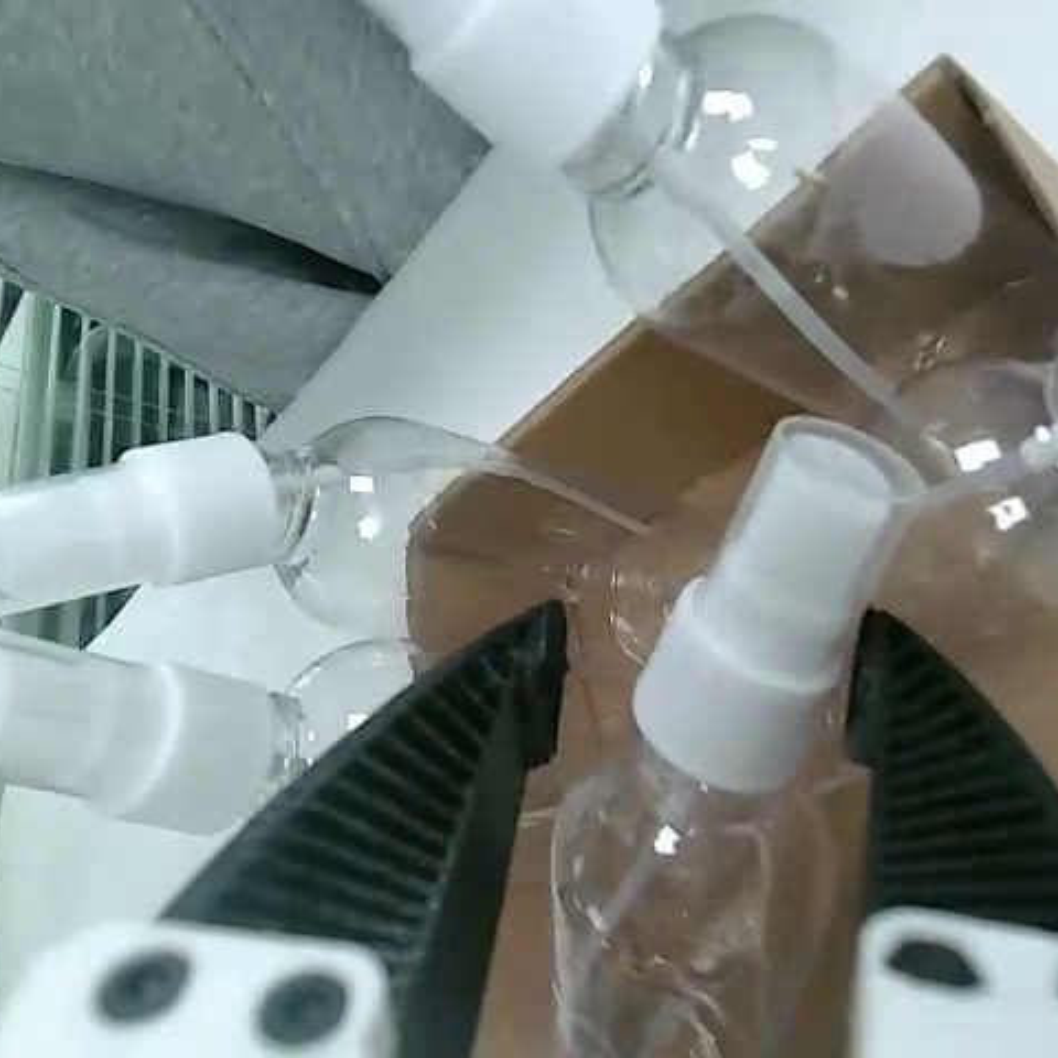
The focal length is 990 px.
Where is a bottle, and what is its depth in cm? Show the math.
Position in the image: (175, 748)
Edge pixels: (153, 825), (161, 664)
Size in the image = √((161 - 153)² + (825 - 664)²) = 161 px
Physical size ≈ 2.4 cm
Distance from the camera = focal length · physical size / size in the image = 990 · 2.4 / 161 = 14.8 cm
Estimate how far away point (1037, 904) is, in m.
0.085
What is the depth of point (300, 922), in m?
0.085
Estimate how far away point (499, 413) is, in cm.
33.4
